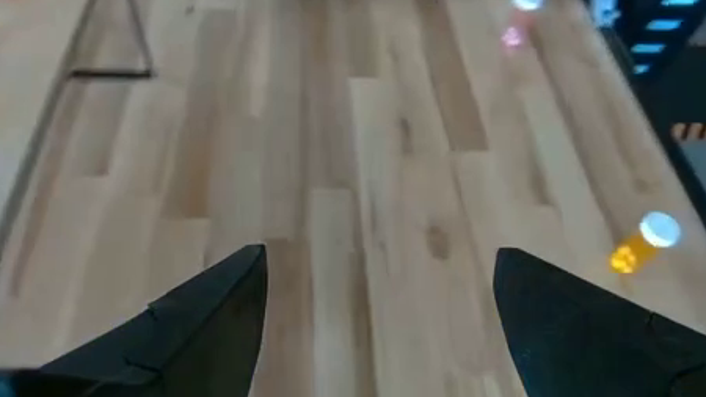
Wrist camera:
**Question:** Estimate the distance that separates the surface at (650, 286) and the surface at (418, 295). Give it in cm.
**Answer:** 20.5 cm

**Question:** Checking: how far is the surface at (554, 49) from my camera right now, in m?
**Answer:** 0.608 m

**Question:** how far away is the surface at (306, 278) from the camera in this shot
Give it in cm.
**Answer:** 41.2 cm

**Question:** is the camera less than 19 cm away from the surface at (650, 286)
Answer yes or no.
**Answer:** No

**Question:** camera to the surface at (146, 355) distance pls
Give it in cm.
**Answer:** 6.1 cm

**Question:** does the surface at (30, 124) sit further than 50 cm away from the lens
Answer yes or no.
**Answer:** No

